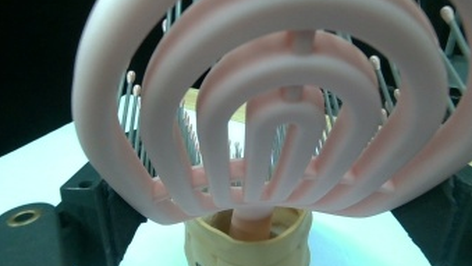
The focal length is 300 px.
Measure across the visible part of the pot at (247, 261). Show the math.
True span ≈ 7.9 cm
Edges: (185, 256), (309, 256)
Apparent span = 309 - 185 = 124 px
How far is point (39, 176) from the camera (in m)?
0.348
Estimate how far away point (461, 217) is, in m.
0.070
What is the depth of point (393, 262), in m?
0.214
